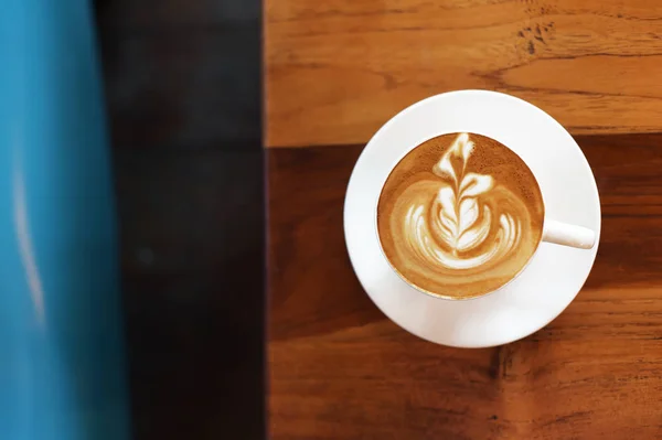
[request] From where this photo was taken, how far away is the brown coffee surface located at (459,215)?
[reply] 516 mm
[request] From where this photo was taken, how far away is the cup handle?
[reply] 508 mm
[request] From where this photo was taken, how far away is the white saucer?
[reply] 547 mm
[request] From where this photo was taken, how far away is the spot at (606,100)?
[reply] 562 mm
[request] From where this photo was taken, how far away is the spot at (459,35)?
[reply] 562 mm
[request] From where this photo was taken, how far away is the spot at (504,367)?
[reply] 568 mm
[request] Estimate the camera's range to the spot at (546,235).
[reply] 507 mm
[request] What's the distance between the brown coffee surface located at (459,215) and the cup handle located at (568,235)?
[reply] 59 mm
